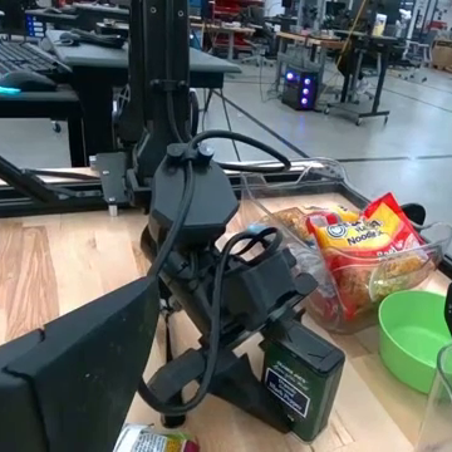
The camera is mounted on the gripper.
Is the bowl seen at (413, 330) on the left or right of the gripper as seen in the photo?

right

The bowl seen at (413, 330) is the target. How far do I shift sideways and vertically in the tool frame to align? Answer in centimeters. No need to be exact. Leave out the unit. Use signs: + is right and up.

(15, -21)

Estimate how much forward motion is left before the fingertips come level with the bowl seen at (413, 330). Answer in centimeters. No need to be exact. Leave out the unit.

29

